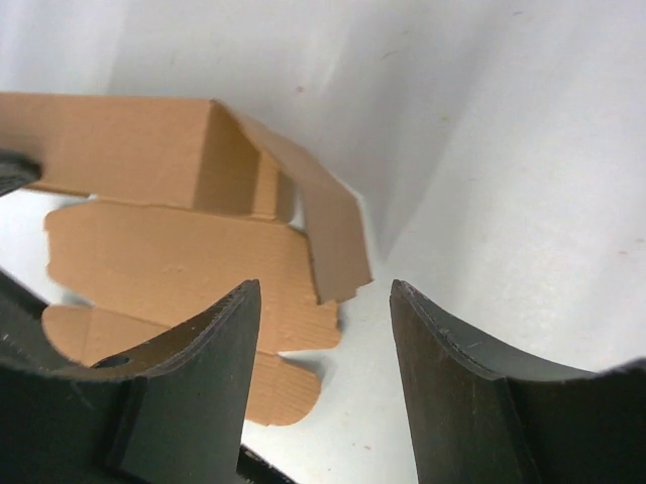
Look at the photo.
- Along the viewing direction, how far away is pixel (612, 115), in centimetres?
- 19.8cm
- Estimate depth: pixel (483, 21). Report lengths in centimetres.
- 21.5cm
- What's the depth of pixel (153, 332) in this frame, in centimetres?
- 30.7cm
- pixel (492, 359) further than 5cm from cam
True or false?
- True
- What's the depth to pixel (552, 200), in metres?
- 0.210m
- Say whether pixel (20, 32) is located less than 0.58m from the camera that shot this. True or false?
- True
